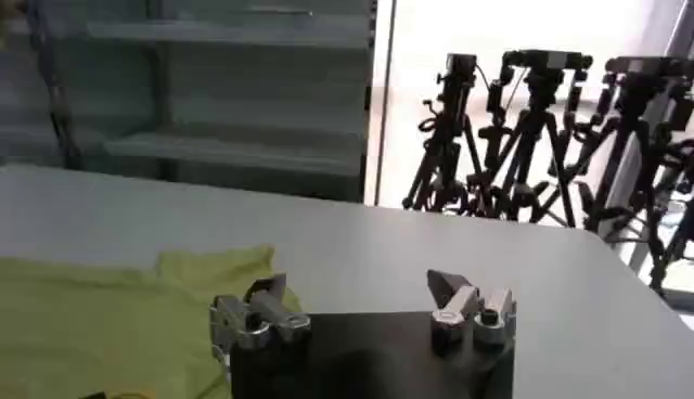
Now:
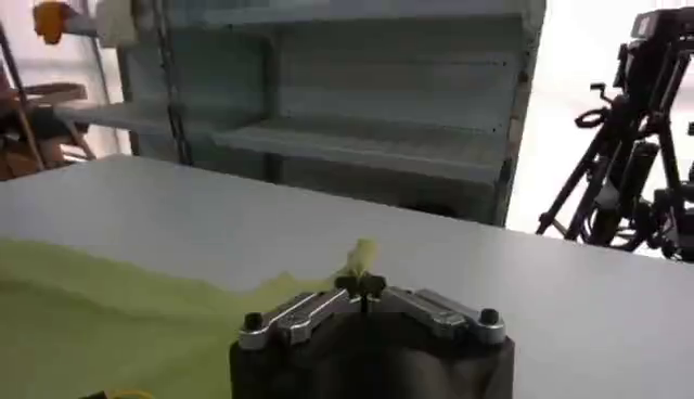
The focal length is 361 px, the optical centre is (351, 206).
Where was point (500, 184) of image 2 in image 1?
[361, 173]
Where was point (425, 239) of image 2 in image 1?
[295, 211]
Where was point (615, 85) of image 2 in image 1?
[439, 101]
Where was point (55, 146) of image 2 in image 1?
out of view
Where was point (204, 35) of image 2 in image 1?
[88, 45]
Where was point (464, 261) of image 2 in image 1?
[318, 222]
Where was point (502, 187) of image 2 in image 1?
[361, 178]
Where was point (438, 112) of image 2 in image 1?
[317, 119]
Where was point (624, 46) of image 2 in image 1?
[439, 74]
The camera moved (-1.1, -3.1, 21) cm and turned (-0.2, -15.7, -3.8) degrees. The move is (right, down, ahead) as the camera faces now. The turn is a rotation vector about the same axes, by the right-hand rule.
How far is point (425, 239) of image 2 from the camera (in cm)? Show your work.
In image 1: (295, 211)
Lens distortion: small
Corrected for the turn = (295, 211) rotated by (0.2, 15.7, 3.8) degrees = (394, 209)
Disparity in x = 394 − 425 = -31 px
Pixels from centre = 394 − 351 = 43 px
Depth = (focal length × move right − pixels from centre × move ahead) / disparity = (361 × (-1.1) − 43 × 21) / (-31) = (-397.1 − 903) / (-31) = -1300.1 / (-31) = 41.9 cm
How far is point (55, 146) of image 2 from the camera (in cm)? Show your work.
In image 1: out of view, so can't triangulate
Depth ≈ 233.5 cm
